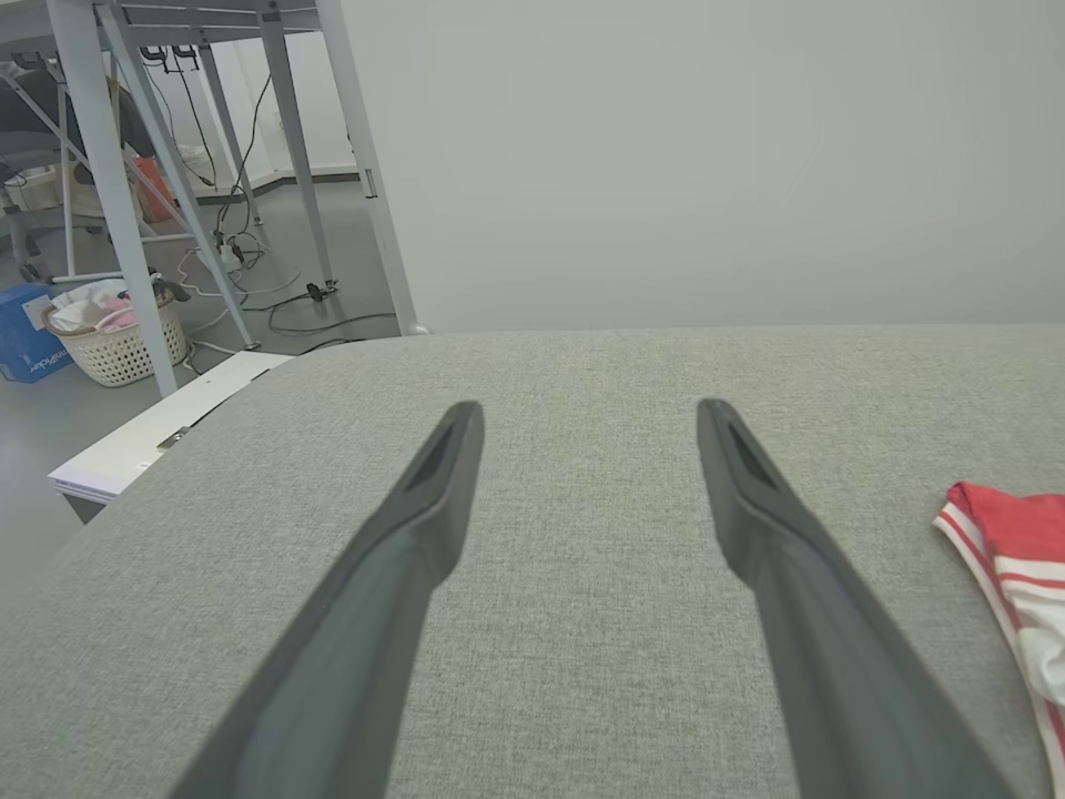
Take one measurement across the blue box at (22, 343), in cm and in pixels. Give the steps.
Physical size ≈ 22.5 cm
Edges: (4, 290), (35, 379)
Apparent size = √((35 - 4)² + (379 - 290)²) = 94 px
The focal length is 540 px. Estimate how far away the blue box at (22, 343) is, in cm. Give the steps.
Distance = focal length · physical size / apparent size = 540 · 22.5 / 94 = 129.3 cm
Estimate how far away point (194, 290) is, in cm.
174.4
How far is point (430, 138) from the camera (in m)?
0.62
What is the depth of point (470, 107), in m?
0.59
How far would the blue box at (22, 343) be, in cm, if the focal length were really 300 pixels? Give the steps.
Distance = focal length · physical size / apparent size = 300 · 22.5 / 94 = 71.8 cm
